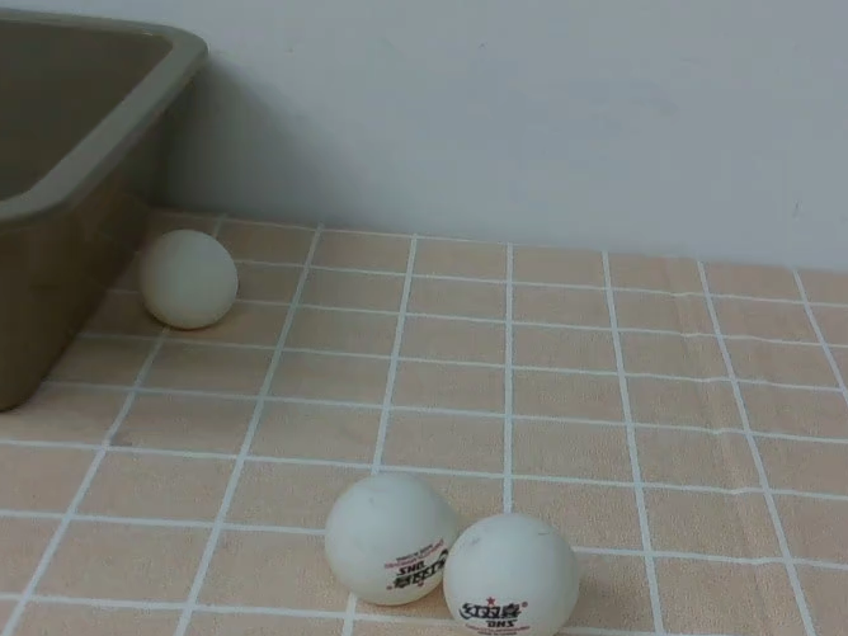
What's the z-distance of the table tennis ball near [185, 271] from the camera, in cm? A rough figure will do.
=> 46
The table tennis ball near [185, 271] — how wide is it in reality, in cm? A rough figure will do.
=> 4
